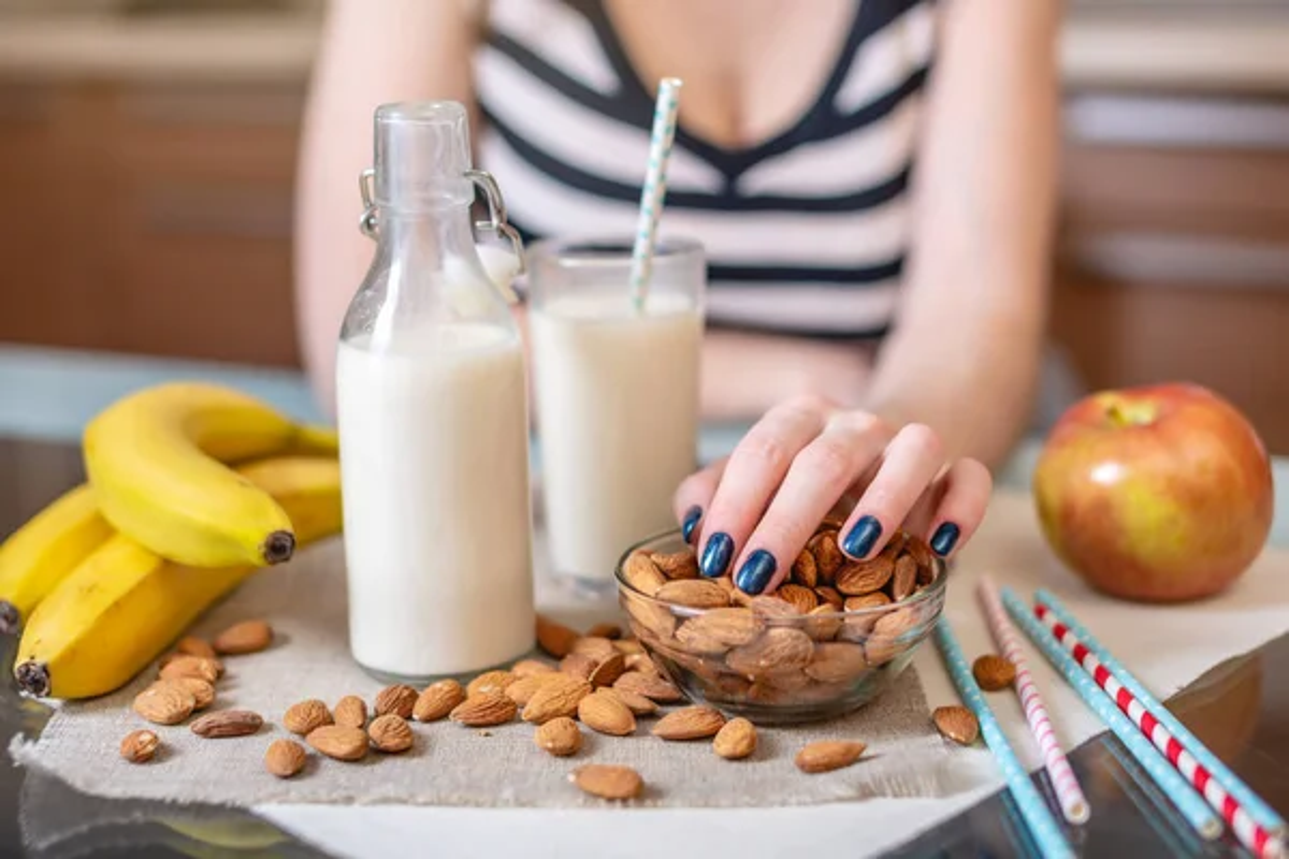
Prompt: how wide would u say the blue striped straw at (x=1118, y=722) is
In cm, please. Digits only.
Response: 0.6

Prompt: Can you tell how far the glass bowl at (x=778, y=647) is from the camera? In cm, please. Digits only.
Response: 82.8

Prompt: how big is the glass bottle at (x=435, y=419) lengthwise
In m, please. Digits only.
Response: 0.216

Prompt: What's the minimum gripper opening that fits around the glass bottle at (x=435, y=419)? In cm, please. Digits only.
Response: 7.0

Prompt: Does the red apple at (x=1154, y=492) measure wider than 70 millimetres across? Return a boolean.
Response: True

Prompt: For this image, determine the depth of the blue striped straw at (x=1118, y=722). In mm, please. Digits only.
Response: 852

